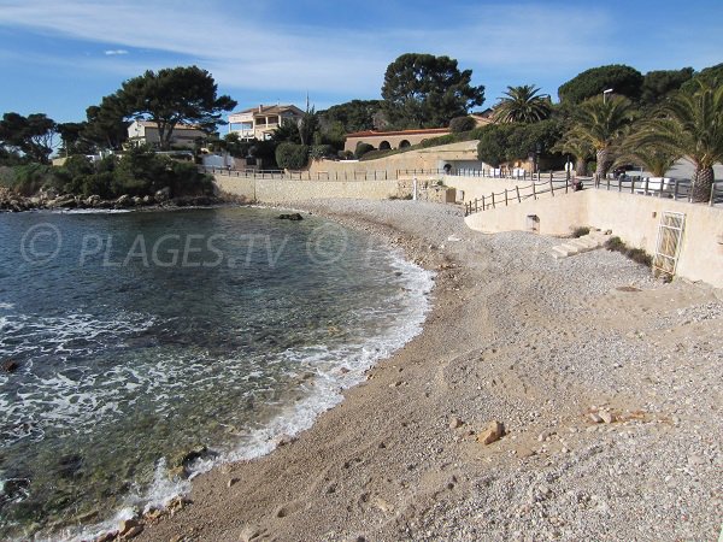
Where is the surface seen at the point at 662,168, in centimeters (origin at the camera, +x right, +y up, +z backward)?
(1257, 431, -2120)

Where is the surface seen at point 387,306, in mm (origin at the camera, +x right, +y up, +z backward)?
(911, -1250, -17828)

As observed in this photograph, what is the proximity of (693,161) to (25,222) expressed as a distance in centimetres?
5228

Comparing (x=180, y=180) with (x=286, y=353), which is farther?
(x=180, y=180)

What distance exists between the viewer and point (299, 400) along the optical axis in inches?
441

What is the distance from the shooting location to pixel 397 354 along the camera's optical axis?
13344mm

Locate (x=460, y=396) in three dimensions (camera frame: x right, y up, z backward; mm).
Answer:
(2027, -2567, -10336)

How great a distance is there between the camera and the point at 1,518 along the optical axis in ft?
25.9

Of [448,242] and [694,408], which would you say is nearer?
[694,408]

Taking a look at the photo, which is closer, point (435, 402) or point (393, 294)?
point (435, 402)

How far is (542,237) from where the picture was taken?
2431cm

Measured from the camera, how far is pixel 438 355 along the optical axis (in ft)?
42.2

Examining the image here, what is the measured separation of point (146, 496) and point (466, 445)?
5.34m

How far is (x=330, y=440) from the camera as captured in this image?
9430 mm

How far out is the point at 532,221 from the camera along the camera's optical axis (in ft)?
84.9

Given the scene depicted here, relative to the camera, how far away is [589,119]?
2769 centimetres

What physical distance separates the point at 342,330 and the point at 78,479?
27.1ft

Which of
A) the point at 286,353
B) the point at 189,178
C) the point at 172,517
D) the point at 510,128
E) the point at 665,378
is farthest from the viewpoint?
the point at 189,178

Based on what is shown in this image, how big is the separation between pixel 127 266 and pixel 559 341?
22.5m

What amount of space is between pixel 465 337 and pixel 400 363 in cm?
230

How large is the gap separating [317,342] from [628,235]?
1311cm

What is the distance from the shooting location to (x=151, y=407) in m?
11.1

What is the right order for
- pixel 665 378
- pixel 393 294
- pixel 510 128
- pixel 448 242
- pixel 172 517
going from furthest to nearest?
pixel 510 128 > pixel 448 242 > pixel 393 294 > pixel 665 378 > pixel 172 517
